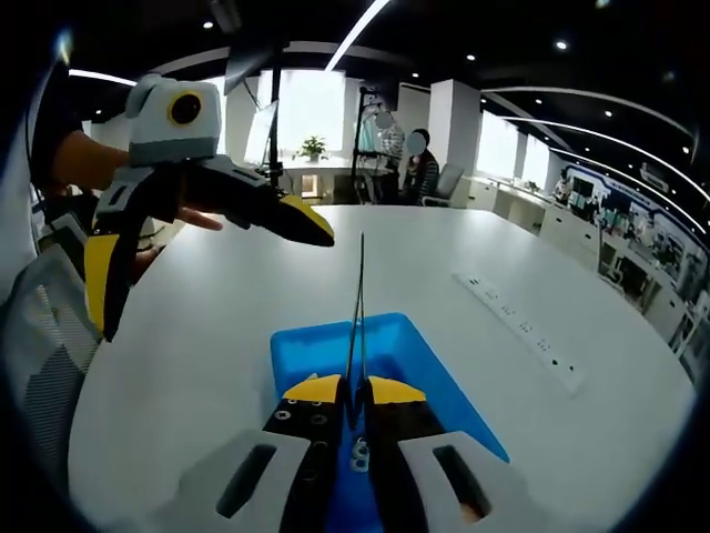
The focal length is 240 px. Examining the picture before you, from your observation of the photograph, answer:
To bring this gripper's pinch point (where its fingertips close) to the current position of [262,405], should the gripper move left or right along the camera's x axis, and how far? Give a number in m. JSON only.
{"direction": "left", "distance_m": 0.085}

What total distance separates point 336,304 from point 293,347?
0.122 metres

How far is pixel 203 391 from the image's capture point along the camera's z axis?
16.4 cm

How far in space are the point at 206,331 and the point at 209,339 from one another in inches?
0.55

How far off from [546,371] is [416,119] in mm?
4731

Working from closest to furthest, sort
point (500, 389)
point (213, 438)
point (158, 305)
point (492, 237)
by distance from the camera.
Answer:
1. point (213, 438)
2. point (500, 389)
3. point (158, 305)
4. point (492, 237)

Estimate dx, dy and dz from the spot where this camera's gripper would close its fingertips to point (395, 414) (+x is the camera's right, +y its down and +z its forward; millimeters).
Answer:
(10, -10, -53)

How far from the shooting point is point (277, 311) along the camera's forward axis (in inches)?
10.93

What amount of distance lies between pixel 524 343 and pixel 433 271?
0.200 m

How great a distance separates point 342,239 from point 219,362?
34.8cm

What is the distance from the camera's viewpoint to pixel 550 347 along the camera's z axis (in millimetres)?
232

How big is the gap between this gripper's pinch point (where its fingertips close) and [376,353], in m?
0.097

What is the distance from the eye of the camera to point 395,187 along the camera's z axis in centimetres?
238.0

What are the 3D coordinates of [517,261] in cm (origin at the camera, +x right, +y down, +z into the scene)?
(38.9, -2.5, 47.0)

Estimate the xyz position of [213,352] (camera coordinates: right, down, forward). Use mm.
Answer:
(-152, 86, 207)

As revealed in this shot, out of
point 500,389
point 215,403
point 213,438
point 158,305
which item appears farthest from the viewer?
point 158,305

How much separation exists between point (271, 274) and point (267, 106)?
2.379 ft

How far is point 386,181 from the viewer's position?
7.657 feet

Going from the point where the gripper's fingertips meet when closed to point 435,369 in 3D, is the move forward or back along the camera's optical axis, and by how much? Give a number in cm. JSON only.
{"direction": "forward", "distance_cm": 3.9}

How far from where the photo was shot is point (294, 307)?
28.8 centimetres

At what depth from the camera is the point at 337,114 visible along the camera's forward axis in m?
3.460

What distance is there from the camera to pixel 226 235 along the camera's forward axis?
1.553ft

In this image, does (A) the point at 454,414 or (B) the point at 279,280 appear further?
(B) the point at 279,280

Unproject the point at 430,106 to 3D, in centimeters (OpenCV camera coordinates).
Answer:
(142.0, -315.2, 348.5)

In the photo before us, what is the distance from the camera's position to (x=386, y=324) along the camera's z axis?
0.209 meters

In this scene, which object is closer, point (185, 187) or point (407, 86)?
point (185, 187)

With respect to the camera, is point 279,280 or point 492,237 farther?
point 492,237
